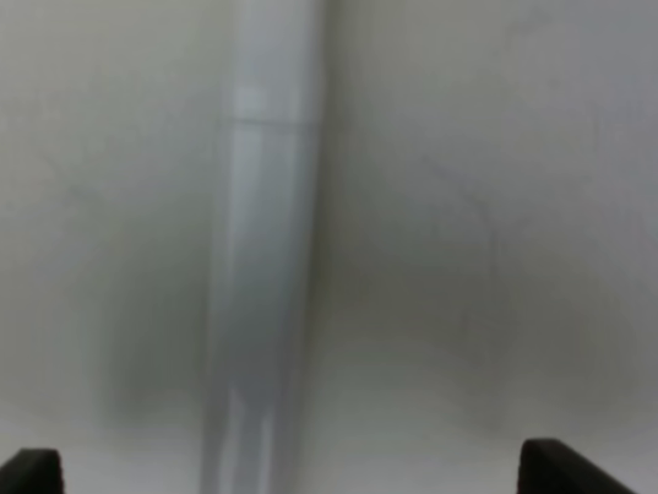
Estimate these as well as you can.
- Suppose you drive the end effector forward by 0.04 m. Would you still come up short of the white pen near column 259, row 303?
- no
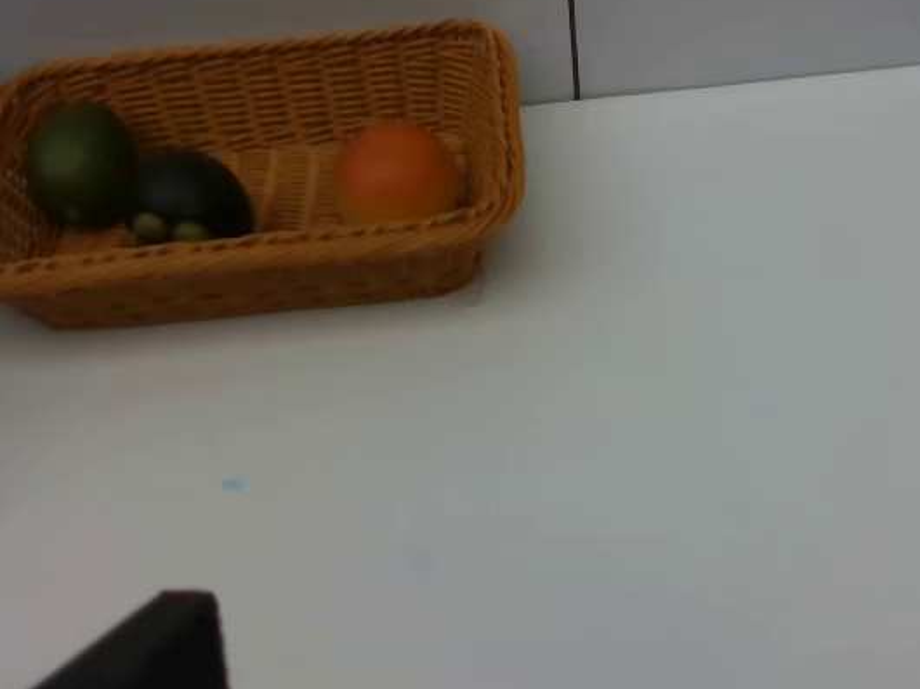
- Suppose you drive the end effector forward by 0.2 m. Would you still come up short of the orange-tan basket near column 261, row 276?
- yes
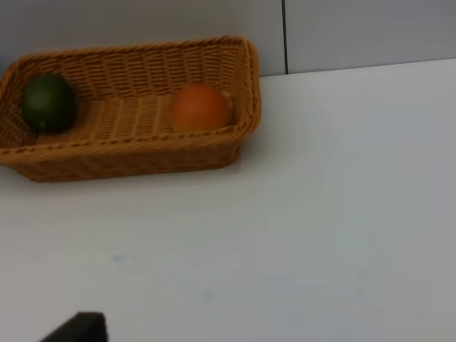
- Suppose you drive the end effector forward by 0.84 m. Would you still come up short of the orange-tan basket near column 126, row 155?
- no
